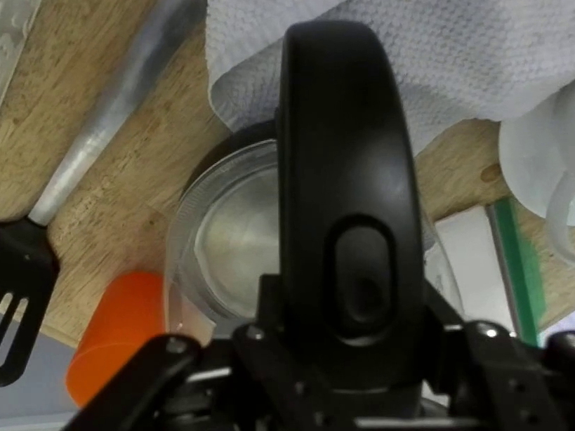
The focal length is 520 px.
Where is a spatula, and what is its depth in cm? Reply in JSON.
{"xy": [2, 261], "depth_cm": 34.7}
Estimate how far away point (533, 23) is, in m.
0.243
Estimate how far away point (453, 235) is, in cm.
35.7
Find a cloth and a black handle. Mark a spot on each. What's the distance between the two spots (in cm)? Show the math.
Cloth: pixel (486, 45), depth ≈ 24.6 cm
Black handle: pixel (348, 200), depth ≈ 13.7 cm
Offset across the image ≈ 12.0 cm
Depth offset = 24.6 − 13.7 = 10.9 cm
Straight-line distance = √(offset across the image² + depth offset²) = √(12.0² + 10.9²) = 16.2 cm
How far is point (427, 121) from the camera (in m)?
0.292
